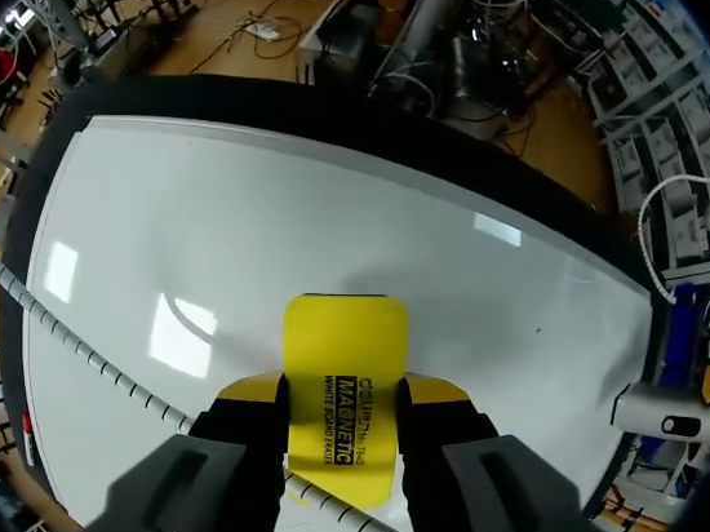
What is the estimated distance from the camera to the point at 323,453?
0.089m

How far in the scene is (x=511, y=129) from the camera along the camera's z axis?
3.734 ft

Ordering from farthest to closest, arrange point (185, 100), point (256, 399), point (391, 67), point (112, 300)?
point (391, 67)
point (185, 100)
point (112, 300)
point (256, 399)

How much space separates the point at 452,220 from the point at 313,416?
167 mm

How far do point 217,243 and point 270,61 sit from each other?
4.549 feet

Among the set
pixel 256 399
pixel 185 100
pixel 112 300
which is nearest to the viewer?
pixel 256 399

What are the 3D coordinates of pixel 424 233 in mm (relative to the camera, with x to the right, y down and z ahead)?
(50, -24, 193)

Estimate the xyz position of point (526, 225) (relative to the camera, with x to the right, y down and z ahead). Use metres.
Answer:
(0.156, -0.036, 0.210)

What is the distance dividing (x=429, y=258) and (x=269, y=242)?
112mm

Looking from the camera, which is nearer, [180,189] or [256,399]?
[256,399]

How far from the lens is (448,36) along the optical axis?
86.0 centimetres

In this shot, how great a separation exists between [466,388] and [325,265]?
0.143m

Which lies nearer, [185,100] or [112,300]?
[112,300]

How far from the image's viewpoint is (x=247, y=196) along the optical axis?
17.7 centimetres

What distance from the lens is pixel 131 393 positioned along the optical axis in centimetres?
14.2

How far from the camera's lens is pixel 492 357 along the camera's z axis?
19.0 centimetres

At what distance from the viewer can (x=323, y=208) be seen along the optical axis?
18.4cm

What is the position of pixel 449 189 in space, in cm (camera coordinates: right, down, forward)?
(7.6, -6.0, 20.1)

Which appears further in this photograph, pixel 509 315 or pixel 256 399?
pixel 509 315

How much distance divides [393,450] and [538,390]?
19.7 cm

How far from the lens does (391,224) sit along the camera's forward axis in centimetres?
19.0

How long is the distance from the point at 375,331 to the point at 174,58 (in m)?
1.850

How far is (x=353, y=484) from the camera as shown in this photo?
88mm
